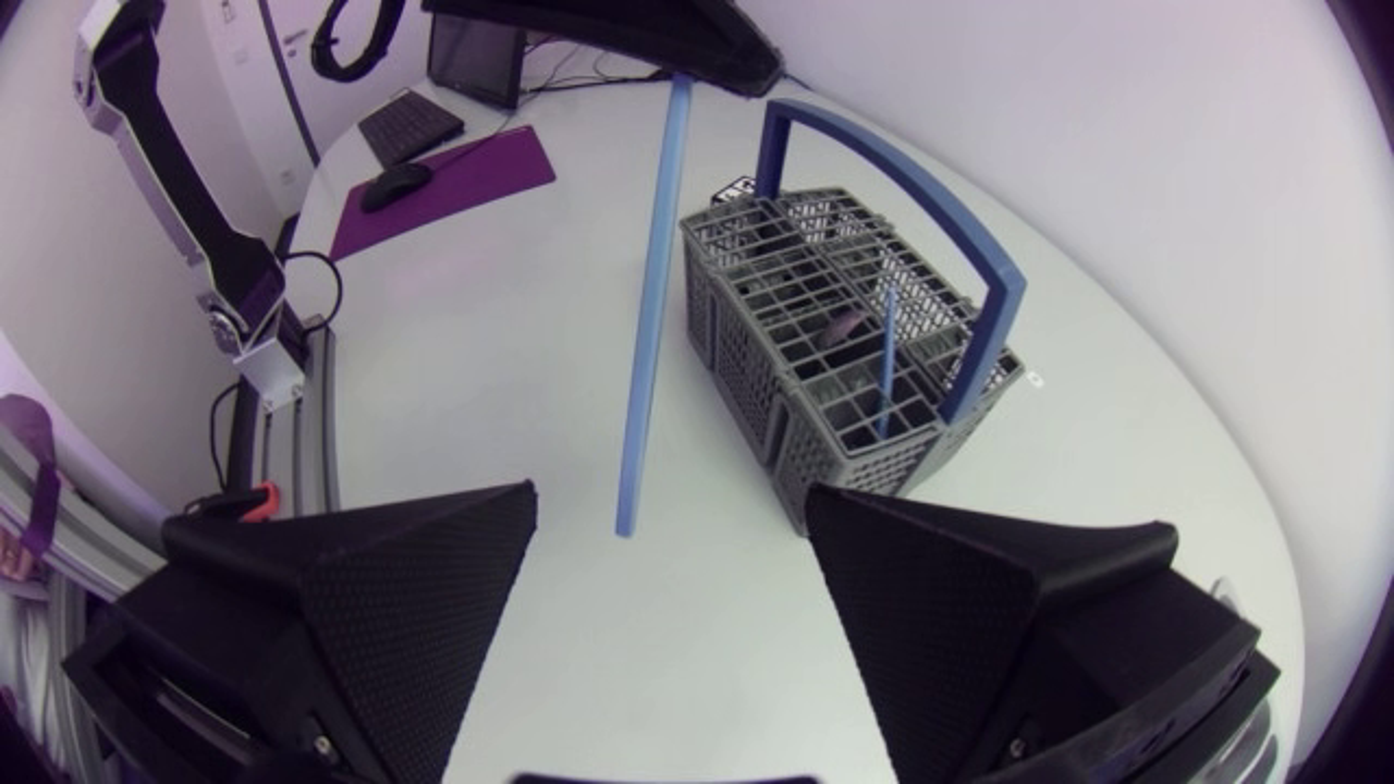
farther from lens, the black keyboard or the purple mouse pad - The black keyboard
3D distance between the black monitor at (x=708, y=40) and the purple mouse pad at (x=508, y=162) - 694 millimetres
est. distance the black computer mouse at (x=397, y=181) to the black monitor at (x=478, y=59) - 437 millimetres
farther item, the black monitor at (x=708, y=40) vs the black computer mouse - The black computer mouse
